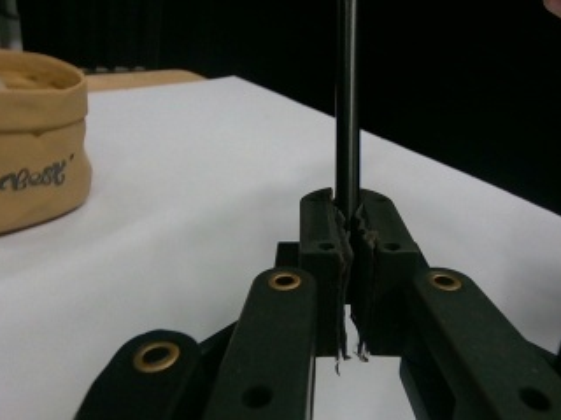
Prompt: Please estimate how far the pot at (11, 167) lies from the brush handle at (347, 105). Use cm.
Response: Straight line: 17.5 cm.

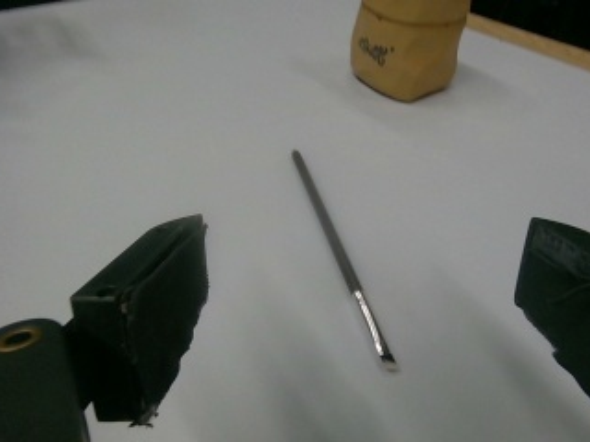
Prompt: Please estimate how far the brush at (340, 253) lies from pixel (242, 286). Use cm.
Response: Straight line: 5.0 cm.

